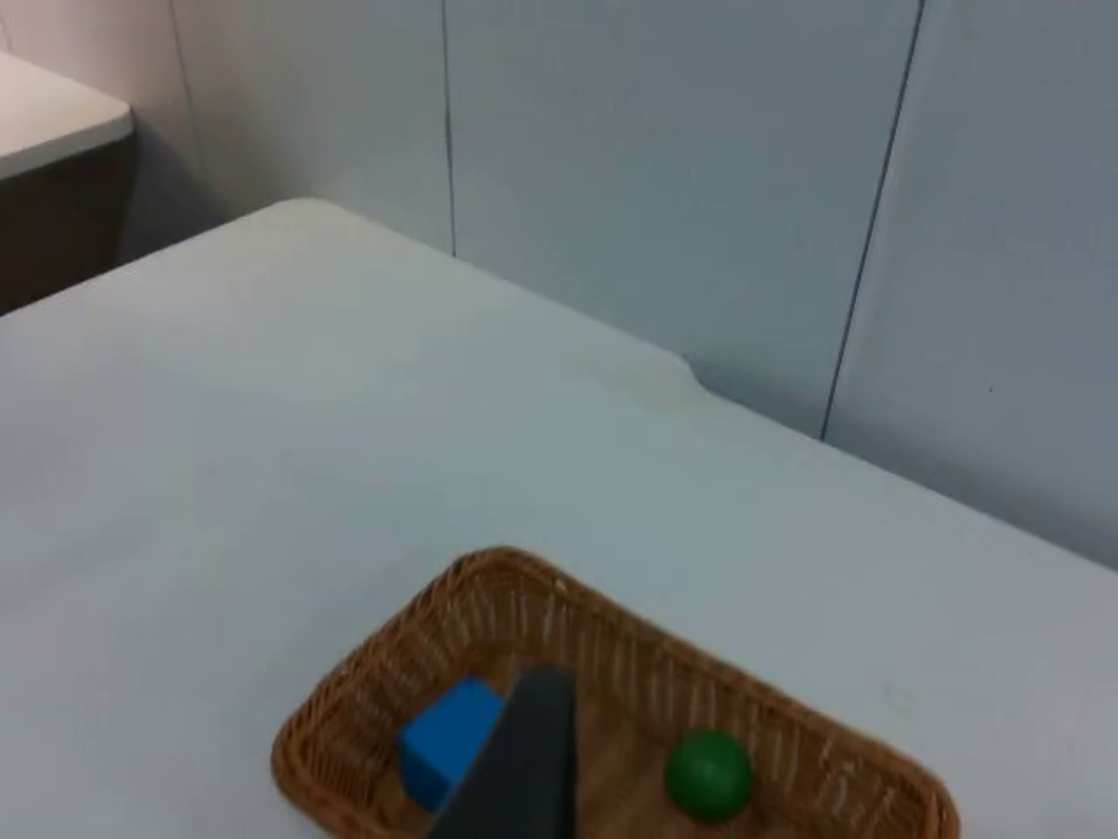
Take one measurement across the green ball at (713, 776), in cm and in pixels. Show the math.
Actual size: about 4.3 cm
Endpoints: (666, 776), (752, 776)
Size in the image = 752 - 666 = 86 px
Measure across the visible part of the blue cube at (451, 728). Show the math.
Actual size: about 6.5 cm
Endpoints: (405, 789), (485, 685)
Size in the image = sqrt((485 - 405)^2 + (789 - 685)^2) = 131 px
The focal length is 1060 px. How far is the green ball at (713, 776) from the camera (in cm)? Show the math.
Distance from the camera = focal length * actual size / size in the image = 1060 * 4.3 / 86 = 53.0 cm
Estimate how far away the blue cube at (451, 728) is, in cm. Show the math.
Distance from the camera = focal length * actual size / size in the image = 1060 * 6.5 / 131 = 52.6 cm
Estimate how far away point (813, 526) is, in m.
0.74
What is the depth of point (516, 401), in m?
0.85
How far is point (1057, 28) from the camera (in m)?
0.61
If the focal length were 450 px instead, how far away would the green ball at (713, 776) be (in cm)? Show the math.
Distance from the camera = focal length * actual size / size in the image = 450 * 4.3 / 86 = 22.5 cm
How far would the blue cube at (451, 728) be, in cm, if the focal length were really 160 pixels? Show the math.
Distance from the camera = focal length * actual size / size in the image = 160 * 6.5 / 131 = 7.9 cm
